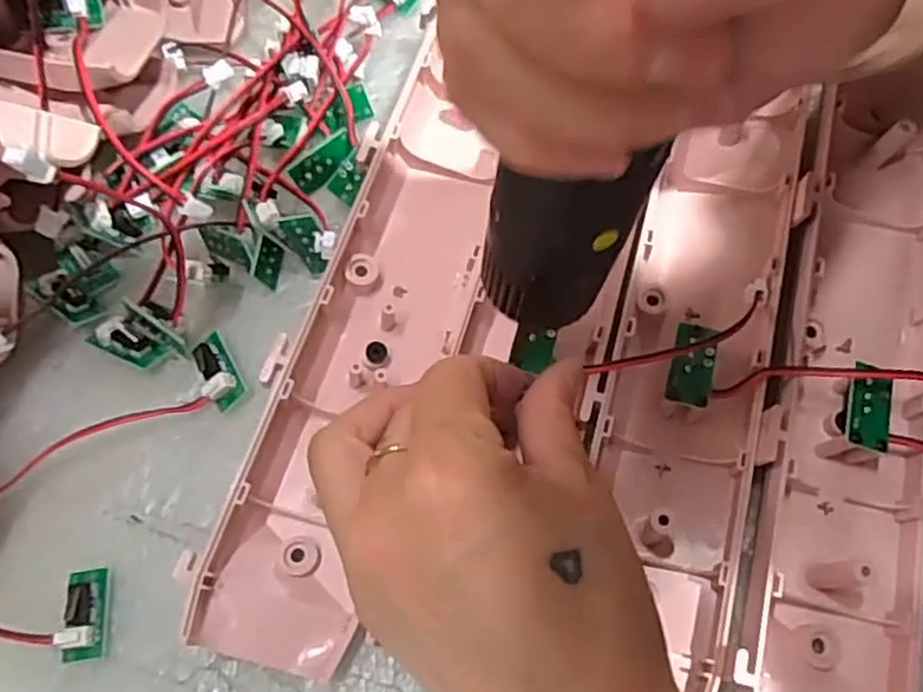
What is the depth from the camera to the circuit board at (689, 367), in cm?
25.2
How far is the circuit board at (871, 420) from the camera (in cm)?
24.6
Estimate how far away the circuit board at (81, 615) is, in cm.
24.7
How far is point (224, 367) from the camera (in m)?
0.274
